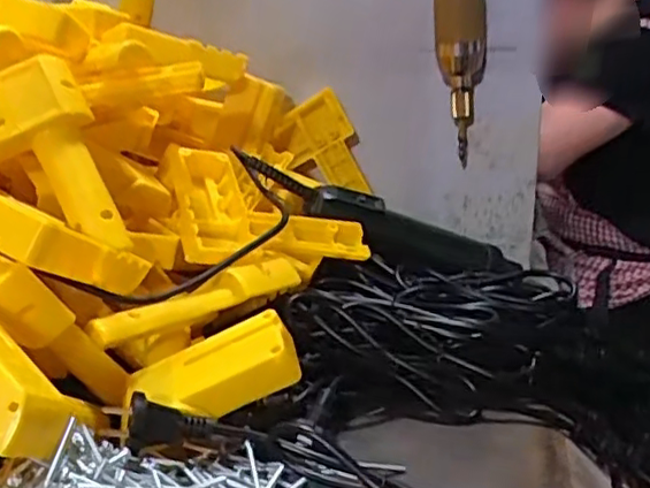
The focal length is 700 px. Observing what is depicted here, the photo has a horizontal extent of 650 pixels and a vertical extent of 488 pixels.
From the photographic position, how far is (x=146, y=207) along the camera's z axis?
582 millimetres

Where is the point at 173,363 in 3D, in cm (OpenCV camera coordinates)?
(-9.3, 7.3, 42.5)

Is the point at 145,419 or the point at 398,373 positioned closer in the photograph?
the point at 145,419

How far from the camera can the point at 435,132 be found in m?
0.786

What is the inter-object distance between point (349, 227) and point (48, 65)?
253 millimetres

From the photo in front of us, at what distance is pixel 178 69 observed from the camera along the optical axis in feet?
1.706

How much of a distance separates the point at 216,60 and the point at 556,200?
0.854 metres

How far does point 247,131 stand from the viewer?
656mm

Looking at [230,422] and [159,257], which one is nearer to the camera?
[230,422]

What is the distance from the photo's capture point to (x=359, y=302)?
0.522 meters

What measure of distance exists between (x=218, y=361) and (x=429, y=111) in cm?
42.6

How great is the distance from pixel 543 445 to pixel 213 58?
395 millimetres

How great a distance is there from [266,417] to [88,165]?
0.206 metres

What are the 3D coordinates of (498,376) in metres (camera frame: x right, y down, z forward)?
(0.119, 0.091, 0.491)

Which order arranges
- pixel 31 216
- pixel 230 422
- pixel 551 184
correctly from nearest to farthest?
pixel 31 216
pixel 230 422
pixel 551 184

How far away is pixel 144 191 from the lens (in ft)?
1.843

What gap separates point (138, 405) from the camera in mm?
368

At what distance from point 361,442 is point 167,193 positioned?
0.860 ft

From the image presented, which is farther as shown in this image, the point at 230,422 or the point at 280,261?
the point at 280,261

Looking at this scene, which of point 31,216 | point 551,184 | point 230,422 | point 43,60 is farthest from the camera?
point 551,184

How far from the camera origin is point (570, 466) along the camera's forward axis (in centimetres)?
42.8

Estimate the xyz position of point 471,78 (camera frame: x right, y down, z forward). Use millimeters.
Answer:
(132, -149, 645)

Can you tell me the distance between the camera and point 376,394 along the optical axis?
474 mm
